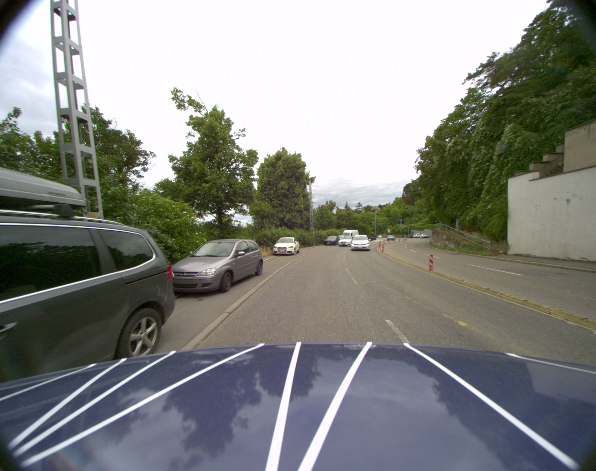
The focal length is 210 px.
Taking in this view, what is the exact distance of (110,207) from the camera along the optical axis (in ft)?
15.8

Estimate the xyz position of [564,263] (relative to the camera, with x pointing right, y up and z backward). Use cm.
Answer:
(1294, -123, -1020)

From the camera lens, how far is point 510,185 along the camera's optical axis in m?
14.0

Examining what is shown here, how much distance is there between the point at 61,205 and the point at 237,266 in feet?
13.7

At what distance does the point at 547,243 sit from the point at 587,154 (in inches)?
200

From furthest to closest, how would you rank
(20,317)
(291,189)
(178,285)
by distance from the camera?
(291,189) → (178,285) → (20,317)

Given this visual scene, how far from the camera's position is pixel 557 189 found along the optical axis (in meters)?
11.1

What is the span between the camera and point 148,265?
2799 millimetres

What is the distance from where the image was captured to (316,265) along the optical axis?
38.8 ft

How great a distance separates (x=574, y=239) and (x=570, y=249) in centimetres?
49

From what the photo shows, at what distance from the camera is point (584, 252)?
9903mm

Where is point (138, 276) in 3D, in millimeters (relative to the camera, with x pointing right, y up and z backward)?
(-2045, -495, -2660)

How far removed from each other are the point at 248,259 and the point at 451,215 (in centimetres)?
2829

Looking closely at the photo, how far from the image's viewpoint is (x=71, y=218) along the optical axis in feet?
7.64

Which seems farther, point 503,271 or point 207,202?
point 207,202

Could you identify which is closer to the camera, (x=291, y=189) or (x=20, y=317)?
(x=20, y=317)

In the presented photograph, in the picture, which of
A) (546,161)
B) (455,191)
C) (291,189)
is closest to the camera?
(546,161)

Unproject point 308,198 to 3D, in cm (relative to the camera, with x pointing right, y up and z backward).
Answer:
(140, 572, -3020)

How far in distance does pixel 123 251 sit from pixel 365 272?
27.7 ft

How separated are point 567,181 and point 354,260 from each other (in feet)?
36.9

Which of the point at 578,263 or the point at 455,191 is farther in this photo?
the point at 455,191

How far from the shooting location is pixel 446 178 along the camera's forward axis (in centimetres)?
2369

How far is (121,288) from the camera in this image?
2292 millimetres
